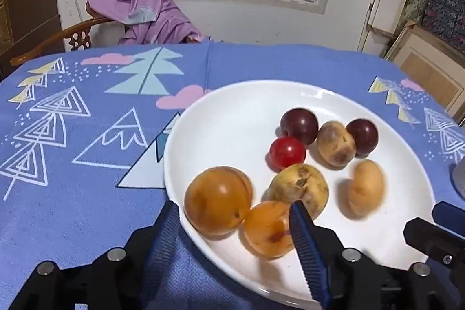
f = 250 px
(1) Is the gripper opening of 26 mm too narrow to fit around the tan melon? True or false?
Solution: true
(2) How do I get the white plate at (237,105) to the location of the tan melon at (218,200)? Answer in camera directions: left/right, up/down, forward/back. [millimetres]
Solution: left: 14 mm / down: 75 mm / back: 127 mm
